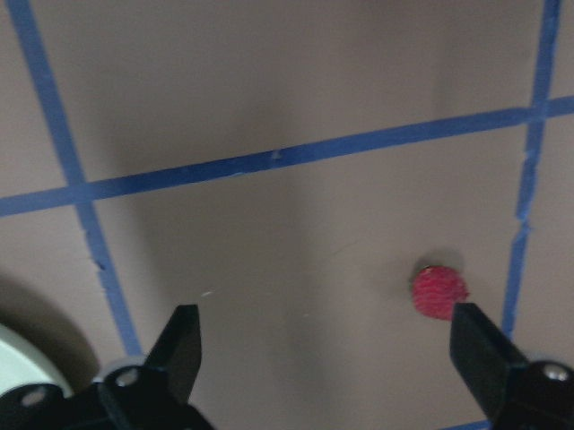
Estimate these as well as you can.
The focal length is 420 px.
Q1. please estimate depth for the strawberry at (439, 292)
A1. 9.1 inches

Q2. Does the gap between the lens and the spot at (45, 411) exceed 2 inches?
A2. Yep

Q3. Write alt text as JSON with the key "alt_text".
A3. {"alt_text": "A red, berry-like object on a pale surface with blue lines, with black gripper fingers at the bottom corners and part of a white rounded object at the lower left."}

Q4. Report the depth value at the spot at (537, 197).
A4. 9.4 inches

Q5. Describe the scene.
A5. A small red, bumpy object that looks like a berry sits on a plain, pale brownish-grey surface marked with blue lines. Part of a white, rounded object shows at the lower left. Two black gripper fingers reach in from the bottom corners.

